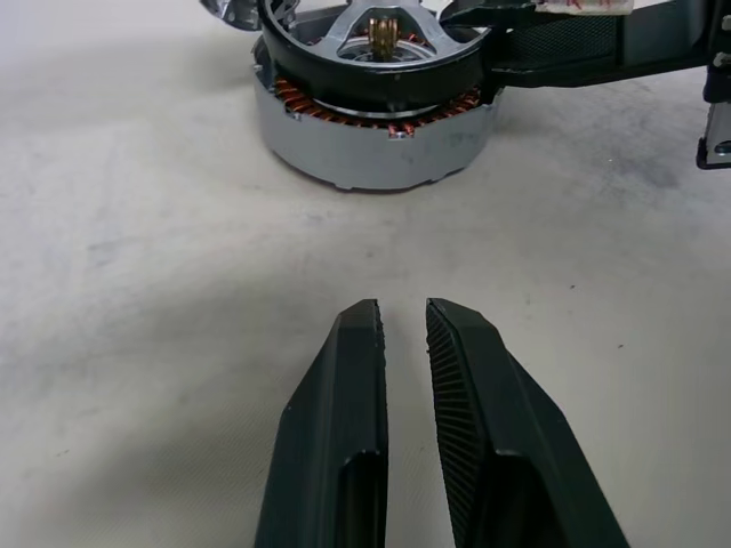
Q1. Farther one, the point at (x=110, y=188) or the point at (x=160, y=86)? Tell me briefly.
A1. Farther: the point at (x=160, y=86)

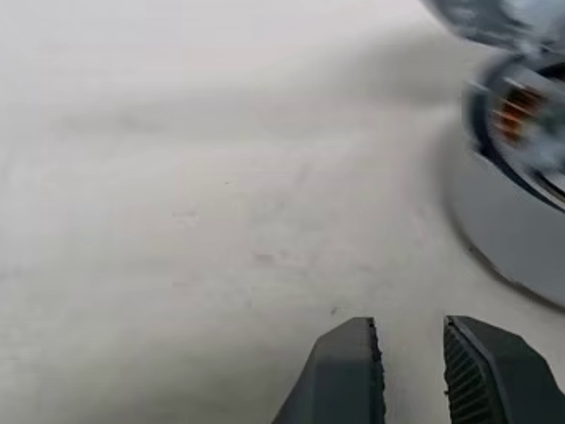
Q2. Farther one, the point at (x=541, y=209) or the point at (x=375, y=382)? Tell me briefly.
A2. Farther: the point at (x=541, y=209)

